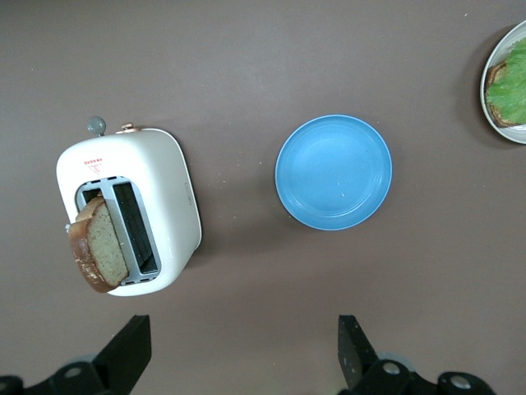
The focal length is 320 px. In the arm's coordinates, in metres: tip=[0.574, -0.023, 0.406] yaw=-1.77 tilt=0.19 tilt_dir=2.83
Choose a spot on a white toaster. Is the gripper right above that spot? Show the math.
White toaster: pixel (168, 177)
Spot straight below the gripper: (264, 171)
Error right in the image ~ -0.135 m
Error up in the image ~ 0.015 m
Image right, in the arm's axes = (cos(yaw), sin(yaw)) = (cos(-1.77), sin(-1.77)) = (-0.198, -0.980)
Image up, in the arm's axes = (-sin(yaw), cos(yaw)) = (0.980, -0.198)
Move = error right * image right + error up * image up = -0.135 * (-0.198, -0.980) + 0.015 * (0.980, -0.198) = (0.041, 0.129) m
Target = tip + move = (0.574, -0.023) + (0.041, 0.129) = (0.615, 0.106) m
Length of the move = sqrt(0.041**2 + 0.129**2) = 0.135 m
Lined up (within 0.02 m)? 0.135 >= 0.02, so no
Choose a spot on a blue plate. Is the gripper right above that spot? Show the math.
Blue plate: pixel (334, 172)
Spot straight below the gripper: (264, 171)
Error right in the image ~ 0.120 m
Error up in the image ~ -0.003 m
Image right, in the arm's axes = (cos(yaw), sin(yaw)) = (cos(-1.77), sin(-1.77)) = (-0.198, -0.980)
Image up, in the arm's axes = (-sin(yaw), cos(yaw)) = (0.980, -0.198)
Move = error right * image right + error up * image up = 0.120 * (-0.198, -0.980) + (-0.003) * (0.980, -0.198) = (-0.027, -0.117) m
Target = tip + move = (0.574, -0.023) + (-0.027, -0.117) = (0.547, -0.140) m
Length of the move = sqrt((-0.027)**2 + (-0.117)**2) = 0.120 m
Lined up (within 0.02 m)? 0.120 >= 0.02, so no
